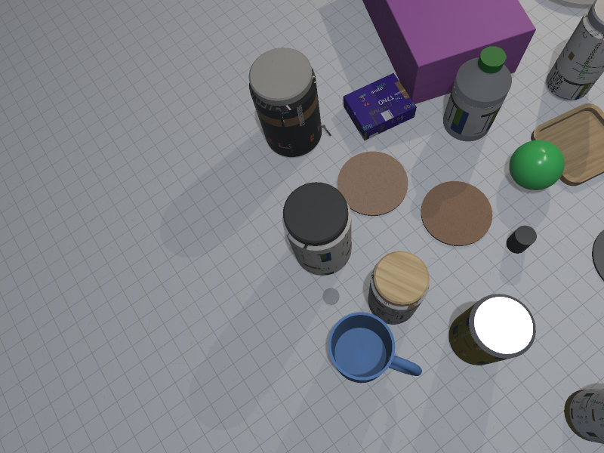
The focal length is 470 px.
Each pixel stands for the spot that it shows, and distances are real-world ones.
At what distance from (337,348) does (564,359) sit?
0.910ft

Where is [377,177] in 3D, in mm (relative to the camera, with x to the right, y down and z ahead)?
(109, -71, 681)

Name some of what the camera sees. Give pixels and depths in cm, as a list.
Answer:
- ball (537, 164): 60.1 cm
- mug (365, 349): 60.2 cm
- can (492, 331): 48.1 cm
- coaster (456, 213): 65.1 cm

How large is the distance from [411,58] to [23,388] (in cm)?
69.5

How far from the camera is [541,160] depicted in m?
0.60

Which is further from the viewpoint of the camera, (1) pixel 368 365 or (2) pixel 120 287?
(2) pixel 120 287

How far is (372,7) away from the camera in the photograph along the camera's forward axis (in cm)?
75.5

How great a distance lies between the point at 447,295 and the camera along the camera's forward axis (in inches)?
24.34

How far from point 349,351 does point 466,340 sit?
15.3 centimetres

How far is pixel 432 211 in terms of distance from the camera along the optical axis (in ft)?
2.15

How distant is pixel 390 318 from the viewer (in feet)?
1.85

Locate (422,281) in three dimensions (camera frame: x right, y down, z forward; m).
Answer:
(0.126, 0.058, 0.492)

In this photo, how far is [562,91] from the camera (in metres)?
0.68

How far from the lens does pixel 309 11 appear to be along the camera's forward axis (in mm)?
804

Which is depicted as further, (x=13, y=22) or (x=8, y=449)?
(x=13, y=22)

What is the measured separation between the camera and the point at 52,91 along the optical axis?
2.635ft

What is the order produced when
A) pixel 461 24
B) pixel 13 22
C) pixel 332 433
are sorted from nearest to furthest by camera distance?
pixel 332 433, pixel 461 24, pixel 13 22

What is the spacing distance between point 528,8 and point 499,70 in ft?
0.90
